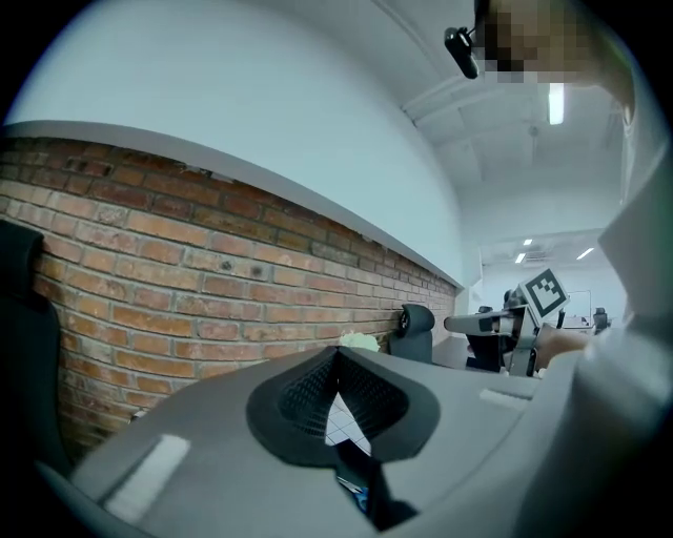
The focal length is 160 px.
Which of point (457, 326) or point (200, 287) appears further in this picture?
point (200, 287)

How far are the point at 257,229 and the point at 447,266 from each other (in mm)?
1435

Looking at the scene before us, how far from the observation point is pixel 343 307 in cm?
61.9

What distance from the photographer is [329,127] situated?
442 mm

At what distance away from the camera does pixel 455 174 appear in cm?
194.5

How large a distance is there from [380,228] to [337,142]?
1.133 ft

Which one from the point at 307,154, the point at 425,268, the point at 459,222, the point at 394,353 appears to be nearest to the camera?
the point at 307,154

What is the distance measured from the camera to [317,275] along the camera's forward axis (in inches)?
21.73

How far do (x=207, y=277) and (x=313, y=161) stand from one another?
16.78 inches

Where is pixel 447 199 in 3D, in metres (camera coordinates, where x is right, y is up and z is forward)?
(1.273, 0.803, 1.525)

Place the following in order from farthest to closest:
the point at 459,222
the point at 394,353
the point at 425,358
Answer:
the point at 459,222, the point at 425,358, the point at 394,353

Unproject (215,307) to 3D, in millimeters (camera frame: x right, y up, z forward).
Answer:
(-316, -101, 347)

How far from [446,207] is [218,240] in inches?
74.74

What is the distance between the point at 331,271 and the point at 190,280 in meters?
0.45

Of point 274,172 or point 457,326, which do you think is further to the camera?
point 274,172

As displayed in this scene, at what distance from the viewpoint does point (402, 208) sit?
2.320 feet

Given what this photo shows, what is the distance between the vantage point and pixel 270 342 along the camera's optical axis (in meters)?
0.43

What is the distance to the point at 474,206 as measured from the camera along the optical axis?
197.2 centimetres

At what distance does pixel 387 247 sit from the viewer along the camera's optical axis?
30.06 inches

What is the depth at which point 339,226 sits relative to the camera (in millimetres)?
628

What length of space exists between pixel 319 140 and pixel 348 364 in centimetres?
56.3

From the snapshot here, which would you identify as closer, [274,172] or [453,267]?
[274,172]

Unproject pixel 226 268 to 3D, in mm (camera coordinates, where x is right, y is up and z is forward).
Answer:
(-293, 0, 373)
